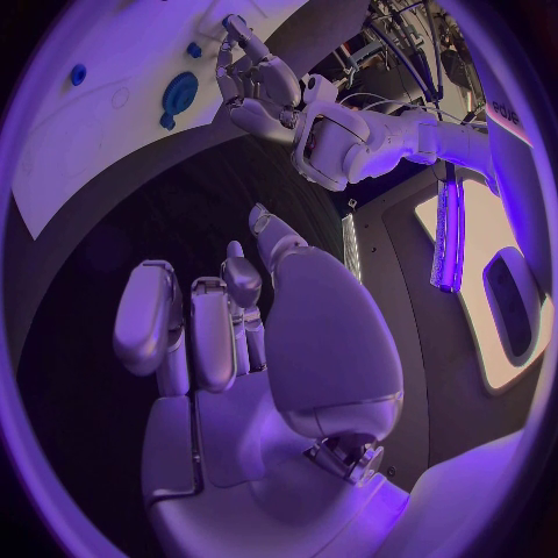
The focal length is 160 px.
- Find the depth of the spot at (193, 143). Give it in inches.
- 12.6 in.
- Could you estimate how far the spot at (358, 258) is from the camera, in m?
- It's about 1.791 m away.
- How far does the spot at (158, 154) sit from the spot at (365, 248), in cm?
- Around 209.6 cm.
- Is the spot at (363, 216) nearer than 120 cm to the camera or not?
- no
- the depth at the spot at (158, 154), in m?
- 0.231 m or so.
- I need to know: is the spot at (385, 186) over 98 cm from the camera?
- yes
